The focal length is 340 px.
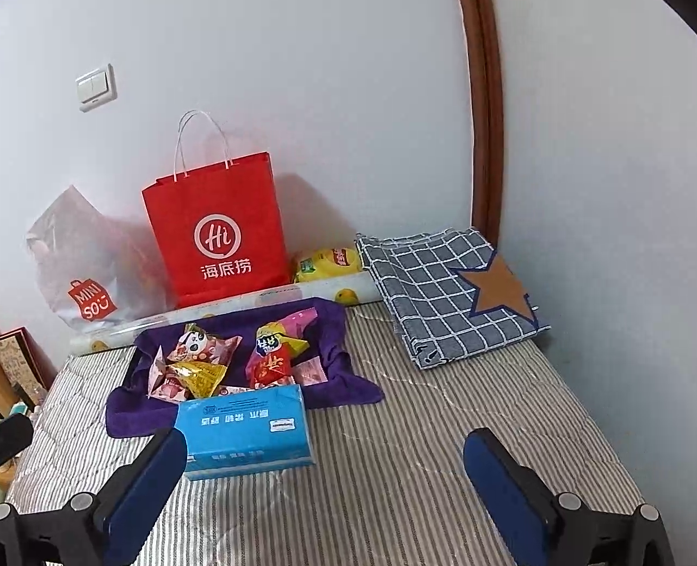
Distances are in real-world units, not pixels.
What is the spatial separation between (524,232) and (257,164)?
1.763ft

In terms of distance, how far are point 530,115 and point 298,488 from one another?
0.723 m

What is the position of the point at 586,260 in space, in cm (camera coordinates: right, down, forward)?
(40.7, -5.5, 47.2)

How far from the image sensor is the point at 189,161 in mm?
586

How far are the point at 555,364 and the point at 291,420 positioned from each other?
0.544 meters

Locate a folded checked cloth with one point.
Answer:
[450,294]

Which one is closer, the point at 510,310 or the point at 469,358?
the point at 469,358

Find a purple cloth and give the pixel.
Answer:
[140, 408]

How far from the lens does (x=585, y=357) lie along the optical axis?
0.487 metres

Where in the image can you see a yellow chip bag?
[327,263]

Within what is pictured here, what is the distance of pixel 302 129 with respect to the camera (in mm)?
615

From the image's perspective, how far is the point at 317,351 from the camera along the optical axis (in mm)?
482

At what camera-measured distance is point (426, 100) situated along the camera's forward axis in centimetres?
63.0

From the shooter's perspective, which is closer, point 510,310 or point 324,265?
point 510,310

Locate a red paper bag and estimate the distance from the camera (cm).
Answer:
[219, 234], 54.9 cm

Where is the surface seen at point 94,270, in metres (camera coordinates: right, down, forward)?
(-0.445, -0.040, 0.474)

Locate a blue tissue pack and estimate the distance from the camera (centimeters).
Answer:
(246,427), 31.6 centimeters

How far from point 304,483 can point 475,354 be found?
316 millimetres

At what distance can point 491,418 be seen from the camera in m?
0.377

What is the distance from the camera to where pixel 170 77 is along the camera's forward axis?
1.625 ft

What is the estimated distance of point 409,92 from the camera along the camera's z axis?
616 mm

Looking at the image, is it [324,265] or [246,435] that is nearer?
[246,435]
